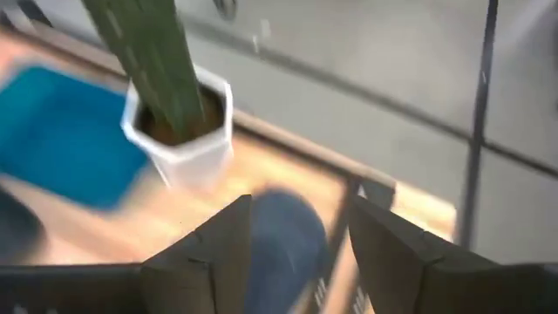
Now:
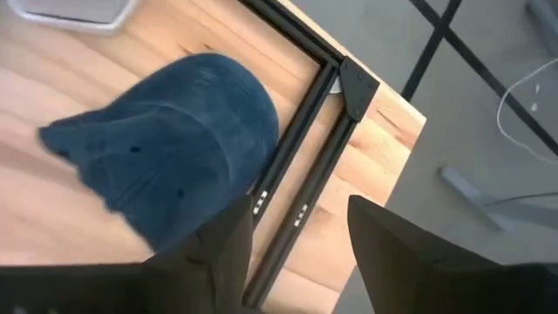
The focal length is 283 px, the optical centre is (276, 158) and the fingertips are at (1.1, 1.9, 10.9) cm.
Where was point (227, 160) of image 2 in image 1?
[290, 258]
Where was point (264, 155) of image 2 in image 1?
[316, 252]
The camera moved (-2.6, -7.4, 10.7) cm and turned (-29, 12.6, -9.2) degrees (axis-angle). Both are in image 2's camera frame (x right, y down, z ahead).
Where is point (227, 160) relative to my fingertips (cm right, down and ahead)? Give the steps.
Same point in image 1: (290, 258)
Lens distortion: small
Corrected for the turn = (290, 258) rotated by (29, -12.6, 9.2) degrees = (223, 107)
Parallax in y = 107 - 160 = -53 px
Pixels from centre = 107 - 158 = -51 px
Depth = (focal length * move down - pixels from centre * move ahead) / parallax = (283 * (-7.4) - (-51) * 10.7) / (-53) = (-2094.2 - (-545.7)) / (-53) = -1548.5 / (-53) = 29.2 cm
Right of the camera = (x - centre x) * depth / focal length = (227 - 276) * 29.2 / 283 = -5.1 cm
Down from the camera = (y - centre y) * depth / focal length = (160 - 158) * 29.2 / 283 = 0.2 cm
Offset = (right, down, depth) - fingertips = (-5.1, 0.2, 29.2) - (1.1, 1.9, 10.9) = (-6.2, -1.7, 18.3) cm
Between the fingers? no
